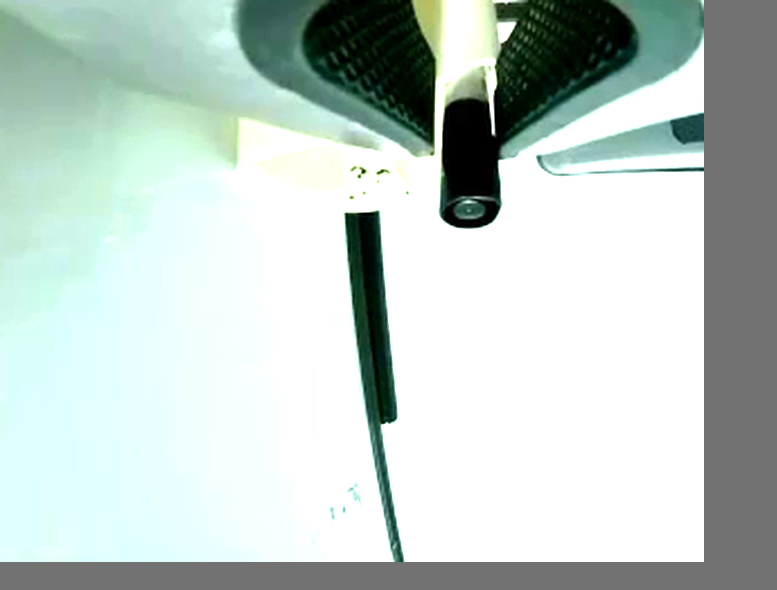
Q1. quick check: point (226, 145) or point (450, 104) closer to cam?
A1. Point (450, 104).

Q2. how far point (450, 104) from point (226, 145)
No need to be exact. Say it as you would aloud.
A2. Nine centimetres.

